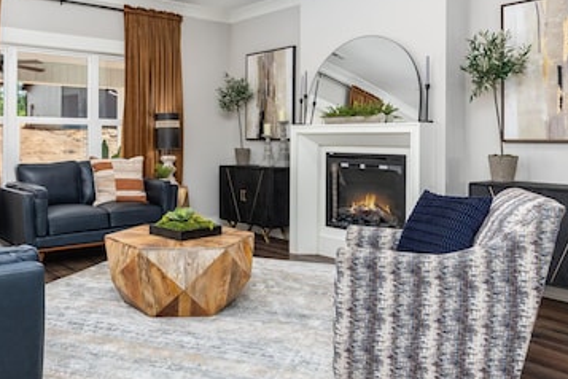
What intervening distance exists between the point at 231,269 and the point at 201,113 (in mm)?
3430

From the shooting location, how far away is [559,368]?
2.96 meters

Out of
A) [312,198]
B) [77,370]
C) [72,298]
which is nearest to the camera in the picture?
[77,370]

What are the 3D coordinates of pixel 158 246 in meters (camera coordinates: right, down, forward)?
(-0.75, 0.33, 3.24)

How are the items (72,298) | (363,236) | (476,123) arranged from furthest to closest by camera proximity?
(476,123) → (72,298) → (363,236)

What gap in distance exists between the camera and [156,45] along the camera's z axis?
19.4 ft

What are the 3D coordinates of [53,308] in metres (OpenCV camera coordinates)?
(-1.44, 0.75, 3.36)

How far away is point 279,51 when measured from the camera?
6032 mm

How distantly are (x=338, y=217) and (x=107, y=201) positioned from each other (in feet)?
7.21

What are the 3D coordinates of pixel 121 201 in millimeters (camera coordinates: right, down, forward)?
(-1561, 119, 5177)

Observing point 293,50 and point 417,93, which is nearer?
point 417,93

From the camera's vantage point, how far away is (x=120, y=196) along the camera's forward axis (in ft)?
17.1

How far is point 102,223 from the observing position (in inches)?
188

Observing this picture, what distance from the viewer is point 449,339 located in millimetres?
2388

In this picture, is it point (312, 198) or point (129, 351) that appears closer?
point (129, 351)

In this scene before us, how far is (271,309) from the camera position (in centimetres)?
355

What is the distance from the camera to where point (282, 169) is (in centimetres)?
564

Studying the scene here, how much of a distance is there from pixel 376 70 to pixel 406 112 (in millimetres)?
464

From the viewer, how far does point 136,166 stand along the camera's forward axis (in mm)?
5387

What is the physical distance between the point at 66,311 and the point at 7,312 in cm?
165

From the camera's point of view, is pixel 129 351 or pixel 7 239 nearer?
pixel 129 351

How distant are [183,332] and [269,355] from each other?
54cm

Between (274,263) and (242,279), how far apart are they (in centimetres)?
131
